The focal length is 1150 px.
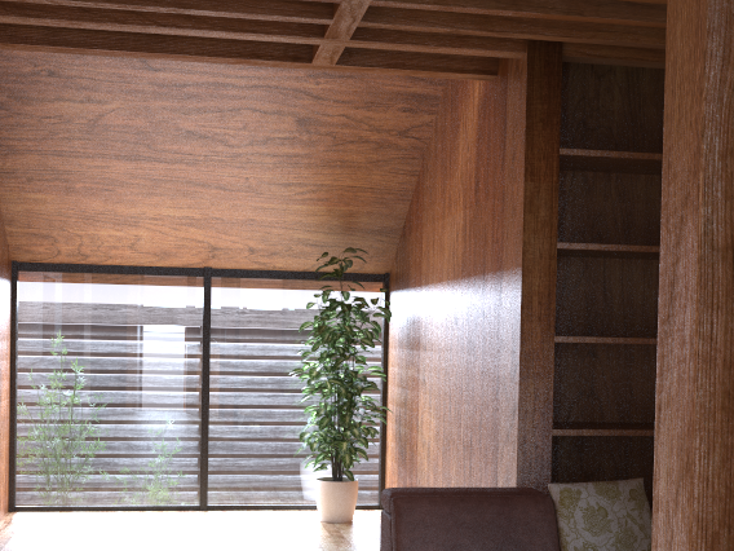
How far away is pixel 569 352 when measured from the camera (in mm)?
5057

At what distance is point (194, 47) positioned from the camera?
16.0 ft

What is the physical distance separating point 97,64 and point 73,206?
1191 millimetres

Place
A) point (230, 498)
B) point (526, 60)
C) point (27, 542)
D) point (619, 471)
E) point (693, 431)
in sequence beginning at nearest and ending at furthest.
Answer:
1. point (693, 431)
2. point (526, 60)
3. point (619, 471)
4. point (27, 542)
5. point (230, 498)

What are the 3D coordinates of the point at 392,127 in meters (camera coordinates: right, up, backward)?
(0.14, 0.81, -6.37)

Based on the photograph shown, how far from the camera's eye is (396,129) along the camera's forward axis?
6.39 meters

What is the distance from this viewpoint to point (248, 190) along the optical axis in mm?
6757

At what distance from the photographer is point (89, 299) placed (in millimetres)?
7280

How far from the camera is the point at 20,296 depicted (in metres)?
7.21

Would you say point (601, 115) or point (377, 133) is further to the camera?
point (377, 133)

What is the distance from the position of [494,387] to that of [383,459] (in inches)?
106

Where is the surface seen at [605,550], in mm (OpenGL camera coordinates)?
(877, -1008, -4125)

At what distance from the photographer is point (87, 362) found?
7256mm

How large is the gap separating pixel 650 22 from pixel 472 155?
1.43m

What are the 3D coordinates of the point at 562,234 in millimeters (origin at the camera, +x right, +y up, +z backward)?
(867, 178, -5080)

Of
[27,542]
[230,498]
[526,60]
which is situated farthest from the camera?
[230,498]

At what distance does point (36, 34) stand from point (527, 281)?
223 cm

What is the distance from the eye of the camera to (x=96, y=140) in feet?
20.7

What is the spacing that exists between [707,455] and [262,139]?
212 inches

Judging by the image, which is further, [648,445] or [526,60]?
[648,445]

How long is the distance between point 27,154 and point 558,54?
3.14 meters

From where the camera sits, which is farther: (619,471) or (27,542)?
(27,542)

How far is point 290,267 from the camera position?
7.43m
